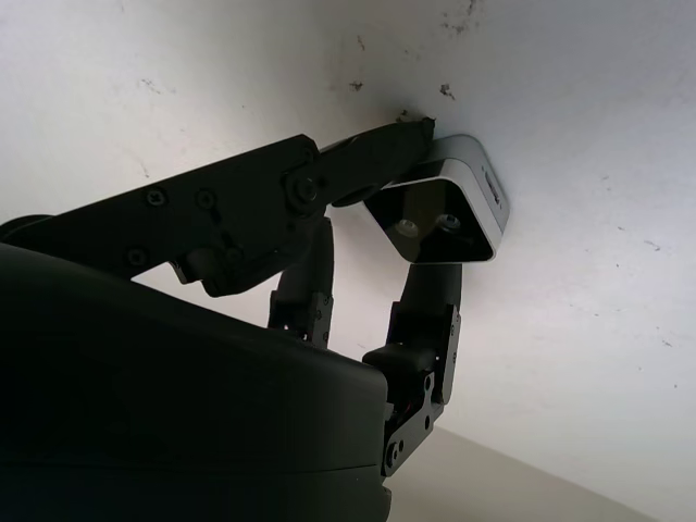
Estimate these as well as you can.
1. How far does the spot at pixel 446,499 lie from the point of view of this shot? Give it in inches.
27.8 in
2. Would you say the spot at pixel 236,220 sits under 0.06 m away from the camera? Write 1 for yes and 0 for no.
0
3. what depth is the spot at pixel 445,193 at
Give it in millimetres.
125 mm
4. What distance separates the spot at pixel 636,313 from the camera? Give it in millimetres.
193 mm
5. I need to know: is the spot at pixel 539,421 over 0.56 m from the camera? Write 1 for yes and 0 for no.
0
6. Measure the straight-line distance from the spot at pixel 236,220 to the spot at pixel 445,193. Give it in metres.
0.065 m
